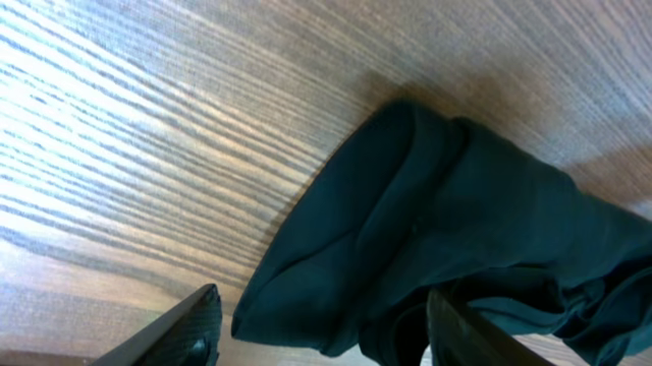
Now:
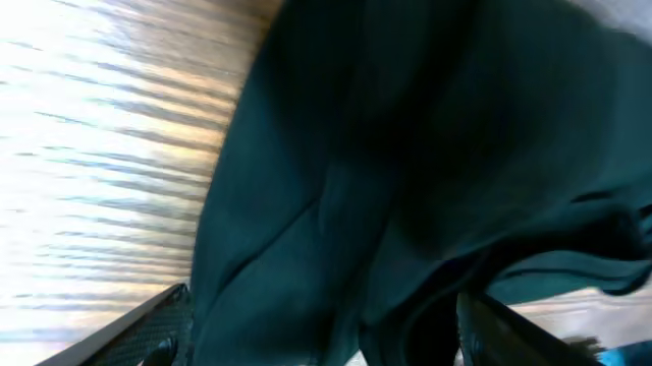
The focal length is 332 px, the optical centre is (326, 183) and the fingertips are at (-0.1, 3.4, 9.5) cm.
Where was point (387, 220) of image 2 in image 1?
[399, 249]
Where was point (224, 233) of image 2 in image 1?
[292, 237]
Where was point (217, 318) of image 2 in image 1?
[265, 297]
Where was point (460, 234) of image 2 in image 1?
[439, 266]
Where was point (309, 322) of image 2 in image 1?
[323, 318]
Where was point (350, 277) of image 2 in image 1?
[361, 288]
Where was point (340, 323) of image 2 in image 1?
[348, 320]
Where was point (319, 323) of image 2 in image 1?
[331, 320]
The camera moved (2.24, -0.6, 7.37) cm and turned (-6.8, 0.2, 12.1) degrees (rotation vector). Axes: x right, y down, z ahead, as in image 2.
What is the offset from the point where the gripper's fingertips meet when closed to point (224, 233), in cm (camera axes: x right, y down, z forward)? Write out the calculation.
Match in image 1: (292, 237)
Lens distortion: small
Without the rotation = (292, 237) rotated by (6.8, -0.2, -12.1) degrees = (299, 203)
Parallax in x = 299 - 224 = 75 px
Pixels from centre = 299 - 326 = -27 px
Depth = (focal length * move right - pixels from centre * move ahead) / parallax = (332 * 2.24 - (-27) * 7.37) / 75 = (743.68 - (-198.99)) / 75 = 942.67 / 75 = 12.6 cm
Right of the camera = (x - centre x) * depth / focal length = (224 - 326) * 12.6 / 332 = -3.9 cm
Down from the camera = (y - centre y) * depth / focal length = (233 - 183) * 12.6 / 332 = 1.9 cm
From the fingertips = (right, down, depth) - fingertips = (-3.9, 1.9, 12.6) - (-0.1, 3.4, 9.5) = (-3.8, -1.5, 3.1) cm
Would closing now pinch that exact spot? no
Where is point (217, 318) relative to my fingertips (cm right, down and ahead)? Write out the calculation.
Match in image 1: (265, 297)
Lens distortion: small
Without the rotation = (265, 297) rotated by (6.8, -0.2, -12.1) degrees = (286, 265)
Parallax in x = 286 - 217 = 69 px
Pixels from centre = 286 - 326 = -40 px
Depth = (focal length * move right - pixels from centre * move ahead) / parallax = (332 * 2.24 - (-40) * 7.37) / 69 = (743.68 - (-294.8)) / 69 = 1038.48 / 69 = 15.1 cm
Right of the camera = (x - centre x) * depth / focal length = (217 - 326) * 15.1 / 332 = -5.0 cm
Down from the camera = (y - centre y) * depth / focal length = (318 - 183) * 15.1 / 332 = 6.1 cm
From the fingertips = (right, down, depth) - fingertips = (-5.0, 6.1, 15.1) - (-0.1, 3.4, 9.5) = (-4.9, 2.7, 5.6) cm
Would closing now pinch that exact spot? no
